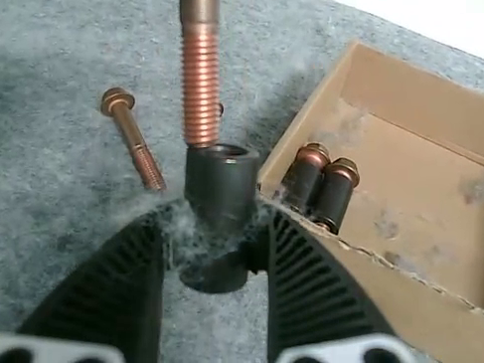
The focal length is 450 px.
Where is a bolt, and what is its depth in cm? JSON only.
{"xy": [200, 75], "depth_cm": 11.2}
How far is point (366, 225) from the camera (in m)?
0.258
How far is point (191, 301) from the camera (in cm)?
20.2
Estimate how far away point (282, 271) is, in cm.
9.8
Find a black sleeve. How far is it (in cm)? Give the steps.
Pixel: (221, 183)
Edges: (212, 292), (225, 145)
Apparent size = sqrt((225 - 212)^2 + (292 - 145)^2) = 148 px
Real size ≈ 3.6 cm
Distance = focal length * real size / apparent size = 450 * 3.6 / 148 = 10.9 cm
